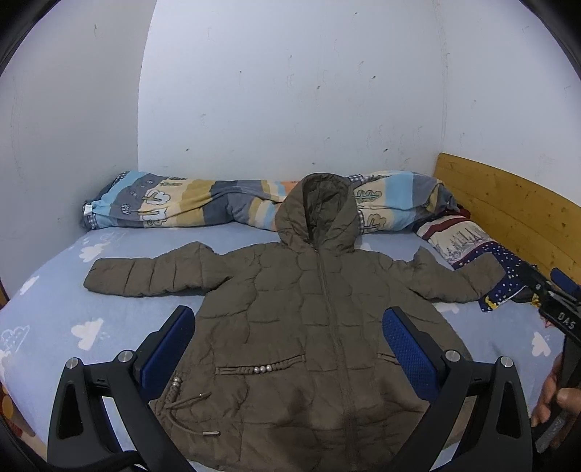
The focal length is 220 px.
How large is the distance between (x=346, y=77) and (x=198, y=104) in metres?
0.847

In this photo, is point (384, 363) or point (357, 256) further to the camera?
point (357, 256)

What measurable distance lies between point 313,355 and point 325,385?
0.059 metres

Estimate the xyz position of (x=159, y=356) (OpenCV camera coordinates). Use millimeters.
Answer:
(-50, 44, 67)

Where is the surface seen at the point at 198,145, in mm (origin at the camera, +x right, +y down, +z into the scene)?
(-517, -556, 1119)

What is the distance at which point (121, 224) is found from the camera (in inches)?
29.03

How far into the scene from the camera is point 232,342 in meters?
0.326

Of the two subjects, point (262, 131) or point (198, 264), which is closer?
point (198, 264)

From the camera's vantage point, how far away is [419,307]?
0.411 m

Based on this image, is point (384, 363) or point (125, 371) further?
point (384, 363)

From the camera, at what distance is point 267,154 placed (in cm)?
116.8

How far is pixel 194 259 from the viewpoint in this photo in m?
0.495

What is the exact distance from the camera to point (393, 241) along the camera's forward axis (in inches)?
31.66

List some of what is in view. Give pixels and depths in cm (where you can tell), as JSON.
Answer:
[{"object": "blue sheet", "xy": [55, 327]}, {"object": "brown hooded jacket", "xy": [320, 327], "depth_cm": 36.8}, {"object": "drawstring", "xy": [181, 402], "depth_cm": 21.7}, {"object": "rolled quilt", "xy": [203, 203], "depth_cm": 79.0}]

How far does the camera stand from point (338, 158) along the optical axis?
118.7 centimetres

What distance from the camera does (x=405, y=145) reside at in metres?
1.144

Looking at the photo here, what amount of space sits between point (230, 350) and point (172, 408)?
0.134 metres

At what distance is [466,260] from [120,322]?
102.7 centimetres
